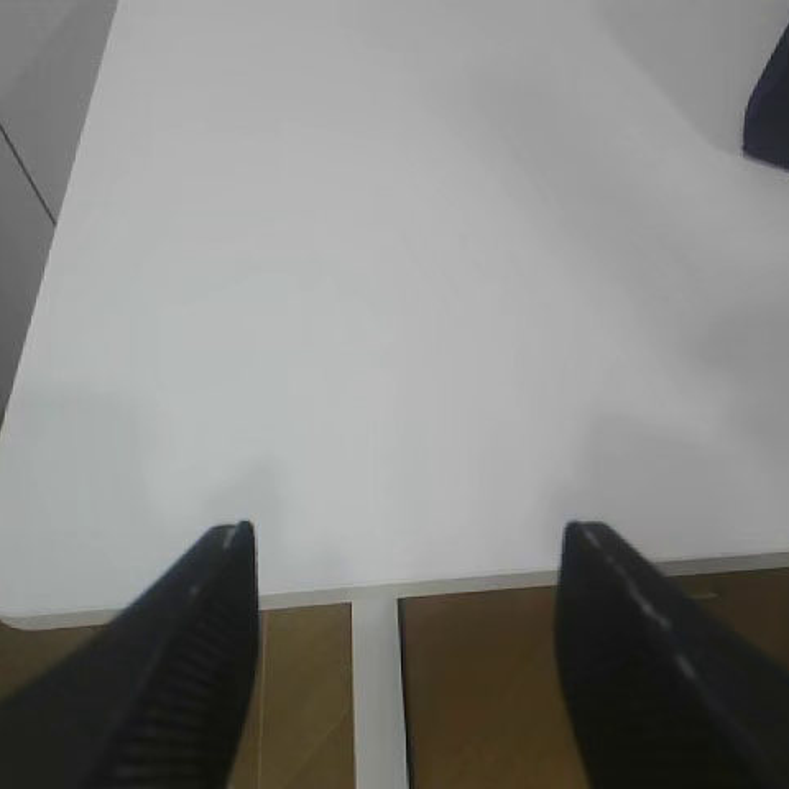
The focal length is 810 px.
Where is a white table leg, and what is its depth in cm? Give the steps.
Pixel: (378, 699)
Endpoints: (353, 694), (402, 691)
Span in pixels = √((402 - 353)² + (694 - 691)²) = 49 px
Actual span ≈ 5.9 cm
Depth = focal length × actual span / span in pixels = 810 × 5.9 / 49 = 97.5 cm
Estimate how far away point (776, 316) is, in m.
0.39
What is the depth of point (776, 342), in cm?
37.7
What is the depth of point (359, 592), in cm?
33.5
